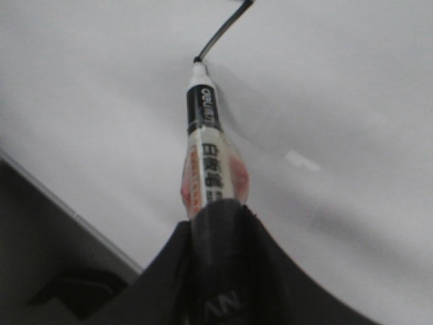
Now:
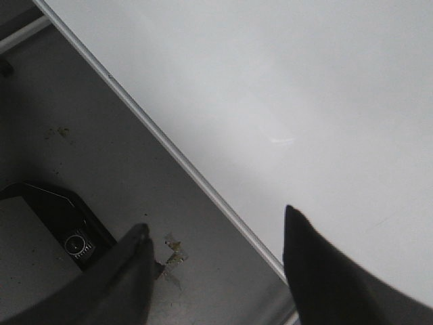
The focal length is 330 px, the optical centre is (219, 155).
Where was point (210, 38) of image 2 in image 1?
[159, 176]
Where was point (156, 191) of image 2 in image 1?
hidden
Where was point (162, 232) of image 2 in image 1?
hidden
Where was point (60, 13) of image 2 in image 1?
[4, 151]
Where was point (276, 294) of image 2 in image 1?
out of view
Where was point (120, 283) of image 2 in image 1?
on the gripper
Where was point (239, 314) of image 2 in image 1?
out of view
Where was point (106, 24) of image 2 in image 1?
[48, 161]
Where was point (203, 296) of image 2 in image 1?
out of view
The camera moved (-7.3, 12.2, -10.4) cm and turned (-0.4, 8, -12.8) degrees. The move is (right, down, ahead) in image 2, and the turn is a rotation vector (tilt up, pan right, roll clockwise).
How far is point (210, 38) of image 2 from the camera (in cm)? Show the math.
Same point in image 1: (159, 176)
Lens distortion: small
Corrected for the turn = (159, 176) rotated by (0.4, -8, 12.8) degrees = (107, 155)
Disparity in y = 155 - 38 = 117 px
Pixels from centre = 155 - 155 = 0 px
Depth = (focal length * move down - pixels from centre * move ahead) / disparity = (330 * 12.2 - 0 * (-10.4)) / 117 = (4026 - 0) / 117 = 4026 / 117 = 34.4 cm
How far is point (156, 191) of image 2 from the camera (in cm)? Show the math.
Same point in image 1: hidden, so can't triangulate
Estimated depth: about 100.1 cm
